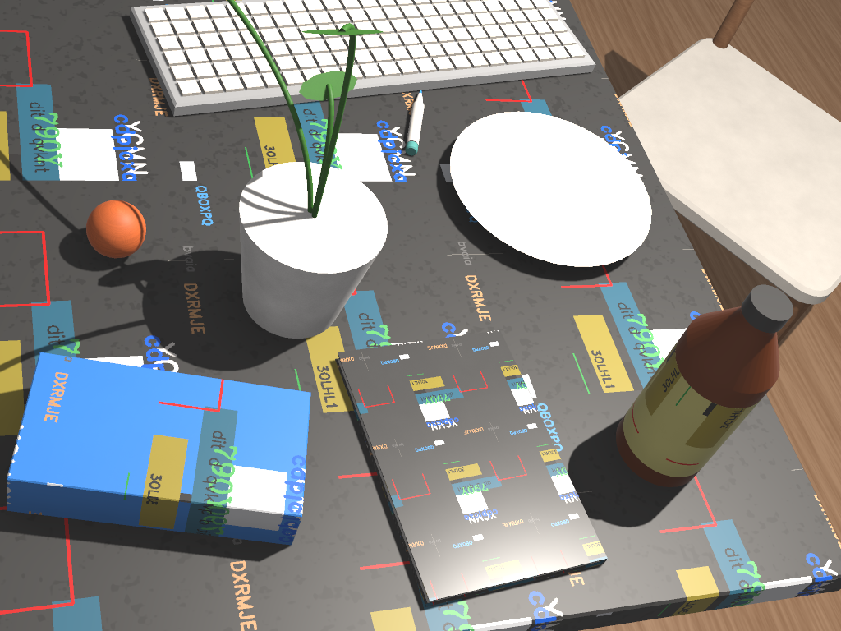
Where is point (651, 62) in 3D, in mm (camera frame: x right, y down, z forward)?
(545, -597, 2699)

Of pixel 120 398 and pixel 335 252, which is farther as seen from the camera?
pixel 335 252

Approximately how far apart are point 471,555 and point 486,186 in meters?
0.363

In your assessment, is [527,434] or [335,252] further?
[527,434]

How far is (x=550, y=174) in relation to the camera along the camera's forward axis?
1.037m

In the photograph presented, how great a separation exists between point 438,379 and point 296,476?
0.159 metres

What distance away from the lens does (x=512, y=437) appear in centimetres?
83.6

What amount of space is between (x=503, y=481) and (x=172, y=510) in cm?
23.5

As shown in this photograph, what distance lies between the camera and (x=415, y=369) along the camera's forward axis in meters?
0.851

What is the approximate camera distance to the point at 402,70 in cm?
105.3

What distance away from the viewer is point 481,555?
0.768 m

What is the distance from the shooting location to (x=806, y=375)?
2.185 m

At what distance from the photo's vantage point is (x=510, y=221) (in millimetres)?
983

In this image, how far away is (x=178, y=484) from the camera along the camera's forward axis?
70.8 centimetres

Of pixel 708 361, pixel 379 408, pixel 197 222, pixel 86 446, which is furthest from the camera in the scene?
pixel 197 222

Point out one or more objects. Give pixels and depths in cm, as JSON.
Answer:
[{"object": "pen", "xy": [415, 126], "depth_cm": 101.9}, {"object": "box", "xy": [161, 450], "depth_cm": 71.9}]

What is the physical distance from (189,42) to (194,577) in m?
0.496

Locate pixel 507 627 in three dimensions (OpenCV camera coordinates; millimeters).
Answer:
(57, 205, 752)
